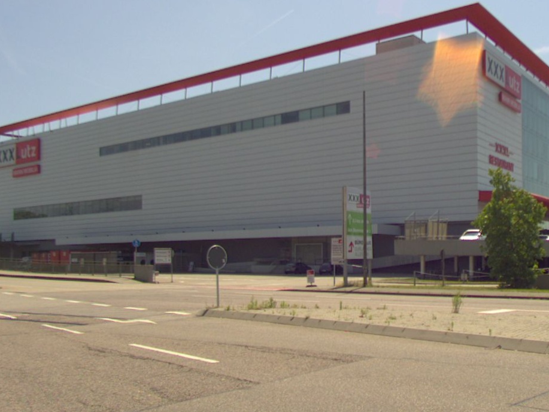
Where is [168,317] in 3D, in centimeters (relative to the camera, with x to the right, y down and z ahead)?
(-345, 361, 2036)

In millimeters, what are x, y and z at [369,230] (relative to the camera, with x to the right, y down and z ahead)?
(6068, 1499, 37279)

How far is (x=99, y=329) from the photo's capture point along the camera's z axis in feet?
55.5

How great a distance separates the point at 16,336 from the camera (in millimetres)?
15025

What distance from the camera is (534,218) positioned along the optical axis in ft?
102

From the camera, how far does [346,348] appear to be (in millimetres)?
10807

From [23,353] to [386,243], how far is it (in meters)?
65.7

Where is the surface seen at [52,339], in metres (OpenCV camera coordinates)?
(-4.91, 2.94, 14.04)

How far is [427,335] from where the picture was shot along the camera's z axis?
10995 millimetres

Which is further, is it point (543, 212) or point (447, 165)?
point (447, 165)

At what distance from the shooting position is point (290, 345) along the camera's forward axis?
11.5 metres

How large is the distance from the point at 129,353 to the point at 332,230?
226 ft

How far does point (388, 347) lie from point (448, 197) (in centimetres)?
6062

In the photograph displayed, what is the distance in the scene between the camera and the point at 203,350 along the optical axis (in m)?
11.5

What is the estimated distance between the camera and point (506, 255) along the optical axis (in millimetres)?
30351

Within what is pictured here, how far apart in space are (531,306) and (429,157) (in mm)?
48329

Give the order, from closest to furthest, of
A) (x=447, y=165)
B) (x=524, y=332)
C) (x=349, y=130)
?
1. (x=524, y=332)
2. (x=447, y=165)
3. (x=349, y=130)

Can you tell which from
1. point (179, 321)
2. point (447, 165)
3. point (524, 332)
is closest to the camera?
point (524, 332)

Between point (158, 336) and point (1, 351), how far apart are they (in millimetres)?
3359

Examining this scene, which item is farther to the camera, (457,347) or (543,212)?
(543,212)

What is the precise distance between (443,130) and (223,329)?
59.8m

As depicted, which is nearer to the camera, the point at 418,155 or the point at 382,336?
the point at 382,336

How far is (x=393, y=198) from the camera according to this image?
241 ft
